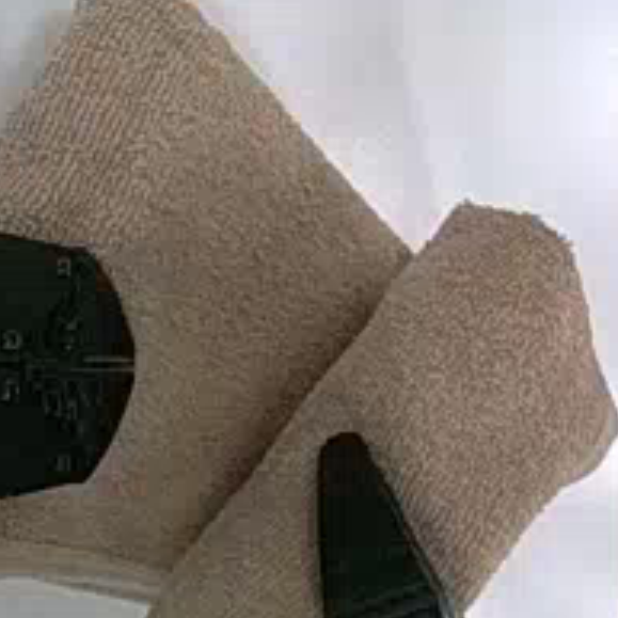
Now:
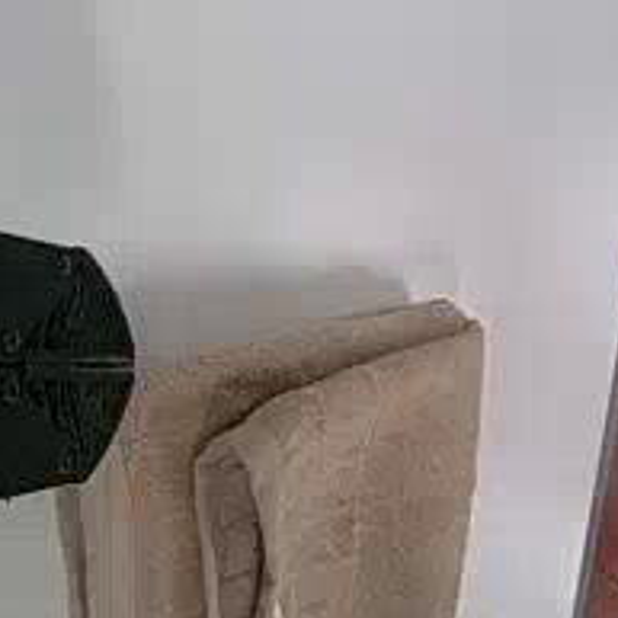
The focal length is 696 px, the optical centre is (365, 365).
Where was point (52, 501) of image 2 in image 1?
out of view
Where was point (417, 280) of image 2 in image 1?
out of view
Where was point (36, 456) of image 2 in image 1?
on the gripper
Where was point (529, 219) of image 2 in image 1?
out of view
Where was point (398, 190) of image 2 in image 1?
out of view
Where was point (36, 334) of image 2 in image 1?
on the gripper
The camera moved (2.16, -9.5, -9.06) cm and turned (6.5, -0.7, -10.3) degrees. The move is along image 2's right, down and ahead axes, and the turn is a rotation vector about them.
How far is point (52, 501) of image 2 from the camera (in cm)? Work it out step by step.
Same point in image 1: out of view, so can't triangulate
Estimated depth ≈ 27.1 cm
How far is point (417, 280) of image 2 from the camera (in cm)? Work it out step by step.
Same point in image 1: out of view, so can't triangulate
Estimated depth ≈ 36.4 cm
